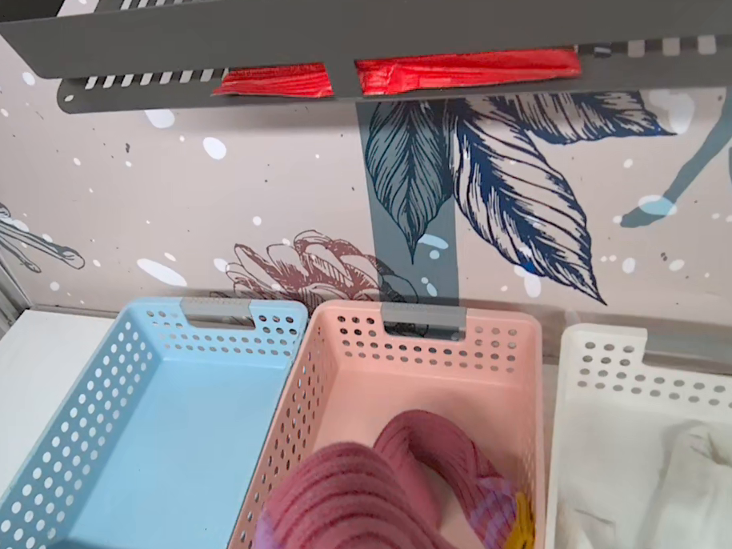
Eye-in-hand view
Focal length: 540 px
Query: Distance of the white basket at [694, 382] from the lens (cm)? Just the number.
Result: 45.7
Query: Ranking pixel [474, 56] and pixel [375, 315] by distance from the camera, which comes out farther?
Result: pixel [375, 315]
Query: Camera distance of pixel [463, 246] (cm)? Just the number.
Result: 54.2
Query: How far away does pixel [466, 223] sit from the point where this was shot (cm)? Just the number.
Result: 52.8
